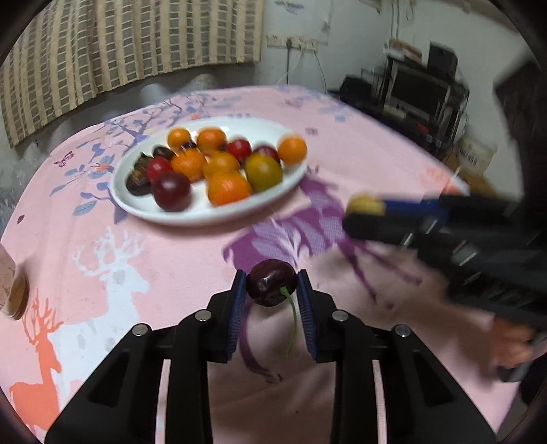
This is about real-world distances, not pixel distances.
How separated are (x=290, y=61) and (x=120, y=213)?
1213 mm

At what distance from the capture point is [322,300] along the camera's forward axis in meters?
0.09

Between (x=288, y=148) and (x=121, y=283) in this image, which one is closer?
(x=121, y=283)

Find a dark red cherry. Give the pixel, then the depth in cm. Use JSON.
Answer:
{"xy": [270, 282], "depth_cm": 11.5}

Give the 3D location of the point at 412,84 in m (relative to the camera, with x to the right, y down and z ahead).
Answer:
(0.947, -0.937, 0.927)

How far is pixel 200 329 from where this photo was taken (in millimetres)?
69

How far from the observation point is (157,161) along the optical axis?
200 mm

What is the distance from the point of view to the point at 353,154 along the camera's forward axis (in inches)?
12.45

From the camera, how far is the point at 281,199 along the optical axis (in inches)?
9.06

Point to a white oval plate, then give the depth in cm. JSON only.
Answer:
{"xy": [144, 205], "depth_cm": 20.5}

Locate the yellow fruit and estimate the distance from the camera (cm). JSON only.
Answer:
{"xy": [364, 205], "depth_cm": 11.3}

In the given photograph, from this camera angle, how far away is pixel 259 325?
0.460ft

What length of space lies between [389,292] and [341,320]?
0.12 meters

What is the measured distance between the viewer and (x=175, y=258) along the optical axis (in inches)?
6.75

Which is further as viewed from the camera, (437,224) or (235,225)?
(235,225)

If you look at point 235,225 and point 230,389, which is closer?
point 230,389

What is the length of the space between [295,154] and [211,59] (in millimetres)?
831

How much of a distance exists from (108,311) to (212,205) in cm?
14.8

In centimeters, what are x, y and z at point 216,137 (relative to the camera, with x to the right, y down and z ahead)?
(-7.4, -11.9, 26.4)

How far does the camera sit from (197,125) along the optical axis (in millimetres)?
318
